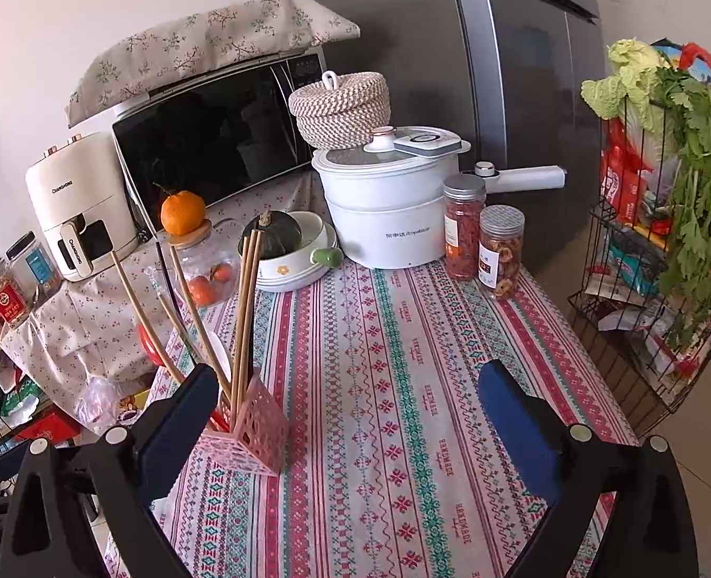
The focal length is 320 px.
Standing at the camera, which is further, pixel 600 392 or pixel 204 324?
pixel 204 324

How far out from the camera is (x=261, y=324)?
1.553ft

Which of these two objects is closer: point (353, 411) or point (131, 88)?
point (353, 411)

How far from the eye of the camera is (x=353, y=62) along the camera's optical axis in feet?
2.30

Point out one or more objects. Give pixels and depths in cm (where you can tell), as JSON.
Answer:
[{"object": "squash", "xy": [278, 235], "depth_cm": 48.6}, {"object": "white electric pot", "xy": [386, 212], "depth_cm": 43.1}, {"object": "wire vegetable rack", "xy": [670, 254]}, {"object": "holder", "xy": [249, 433], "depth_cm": 25.1}]

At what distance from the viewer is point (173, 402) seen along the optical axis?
83 millimetres

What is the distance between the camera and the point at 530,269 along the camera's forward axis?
820mm

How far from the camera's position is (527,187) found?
48.2 centimetres

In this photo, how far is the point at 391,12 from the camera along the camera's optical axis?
52.6cm

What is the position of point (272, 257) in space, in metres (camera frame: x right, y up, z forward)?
(-0.127, 0.048, 0.485)

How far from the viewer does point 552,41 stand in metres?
0.49

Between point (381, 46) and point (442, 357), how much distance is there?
710 millimetres

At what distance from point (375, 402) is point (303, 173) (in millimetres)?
559

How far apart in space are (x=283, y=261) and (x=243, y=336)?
0.740ft

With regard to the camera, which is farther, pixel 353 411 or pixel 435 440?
pixel 353 411

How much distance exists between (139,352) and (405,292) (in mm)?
607

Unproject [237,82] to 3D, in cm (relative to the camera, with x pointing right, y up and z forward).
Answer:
(-22.8, 39.7, 50.1)

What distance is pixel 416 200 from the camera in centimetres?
42.0
